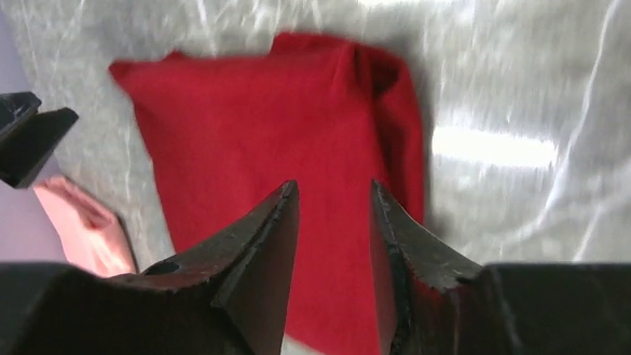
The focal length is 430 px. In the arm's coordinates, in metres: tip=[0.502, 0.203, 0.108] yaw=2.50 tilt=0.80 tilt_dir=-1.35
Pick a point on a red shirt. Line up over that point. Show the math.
Red shirt: at (263, 128)
Where the gripper would land: (447, 122)
Offset right in the picture ≈ -0.107 m
Offset up in the picture ≈ -0.020 m
Picture right, in the arm's axes = (cos(yaw), sin(yaw)) = (cos(2.50), sin(2.50)) = (-0.801, 0.598)
Picture up, in the arm's axes = (-sin(yaw), cos(yaw)) = (-0.598, -0.801)
Move = offset right * picture right + offset up * picture up = -0.107 * (-0.801, 0.598) + (-0.020) * (-0.598, -0.801) = (0.098, -0.048) m
New position = tip + move = (0.502, 0.203) + (0.098, -0.048) = (0.600, 0.155) m
Length of the move = sqrt(0.098^2 + (-0.048)^2) = 0.109 m
Already lined up (within 0.02 m)? 0.109 >= 0.02, so no
